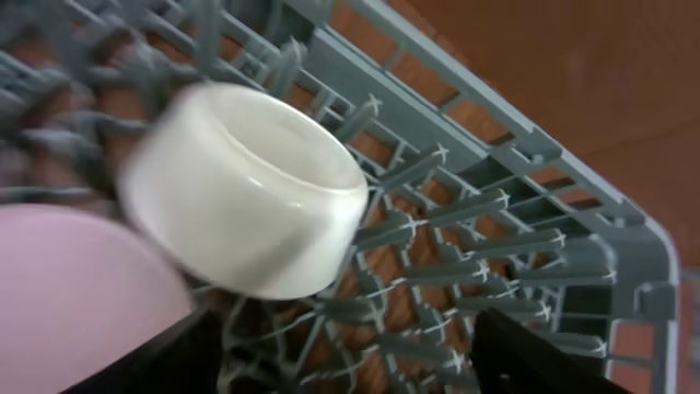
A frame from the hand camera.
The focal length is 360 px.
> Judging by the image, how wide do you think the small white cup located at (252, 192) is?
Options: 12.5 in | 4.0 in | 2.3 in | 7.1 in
4.0 in
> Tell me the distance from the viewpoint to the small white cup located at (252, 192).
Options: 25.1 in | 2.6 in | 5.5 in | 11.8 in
5.5 in
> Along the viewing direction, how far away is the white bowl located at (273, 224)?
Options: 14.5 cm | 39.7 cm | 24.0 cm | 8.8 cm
14.5 cm
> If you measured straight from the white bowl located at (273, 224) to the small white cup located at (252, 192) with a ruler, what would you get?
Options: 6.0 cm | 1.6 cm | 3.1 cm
1.6 cm
